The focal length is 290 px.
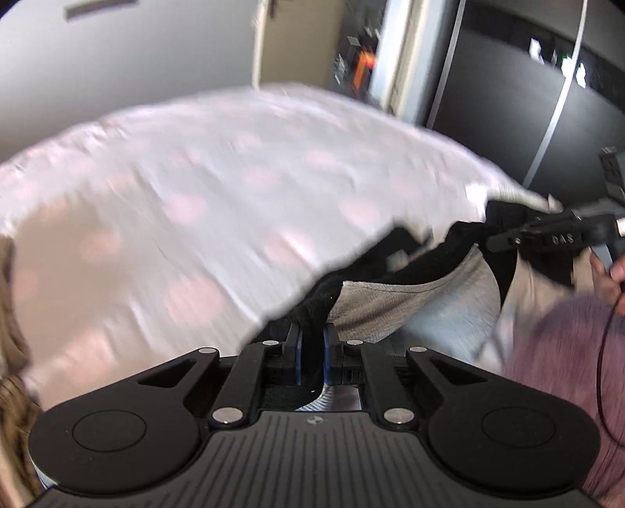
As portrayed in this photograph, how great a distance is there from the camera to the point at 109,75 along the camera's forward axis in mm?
1031

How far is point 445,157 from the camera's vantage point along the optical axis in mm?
735

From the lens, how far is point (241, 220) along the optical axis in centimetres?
40.8

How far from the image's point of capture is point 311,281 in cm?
34.6

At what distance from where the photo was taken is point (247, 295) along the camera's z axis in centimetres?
31.8

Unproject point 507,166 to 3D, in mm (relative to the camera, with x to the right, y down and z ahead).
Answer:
(1181, -577, 1415)

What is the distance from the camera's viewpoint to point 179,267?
331mm

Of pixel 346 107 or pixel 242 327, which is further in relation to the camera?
pixel 346 107

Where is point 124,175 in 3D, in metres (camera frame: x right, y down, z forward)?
(-0.368, -0.166, 0.462)

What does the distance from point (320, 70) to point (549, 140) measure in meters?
1.701

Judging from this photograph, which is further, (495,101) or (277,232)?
(495,101)

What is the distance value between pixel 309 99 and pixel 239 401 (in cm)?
108.5

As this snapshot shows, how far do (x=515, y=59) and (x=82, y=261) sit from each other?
2008 millimetres

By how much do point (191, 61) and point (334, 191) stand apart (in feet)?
4.993

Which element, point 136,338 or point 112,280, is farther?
point 112,280

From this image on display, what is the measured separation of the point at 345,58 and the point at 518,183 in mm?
3476

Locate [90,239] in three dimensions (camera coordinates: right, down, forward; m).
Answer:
(-0.326, -0.031, 0.334)

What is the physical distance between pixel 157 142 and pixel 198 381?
2.260 feet

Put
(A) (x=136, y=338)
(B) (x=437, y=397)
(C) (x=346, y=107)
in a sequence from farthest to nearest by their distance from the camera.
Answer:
(C) (x=346, y=107) → (A) (x=136, y=338) → (B) (x=437, y=397)

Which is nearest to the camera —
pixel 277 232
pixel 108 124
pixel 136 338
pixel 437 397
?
pixel 437 397

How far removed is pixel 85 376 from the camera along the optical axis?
207 mm

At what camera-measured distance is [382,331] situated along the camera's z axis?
162 mm

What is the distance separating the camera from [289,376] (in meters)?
0.092
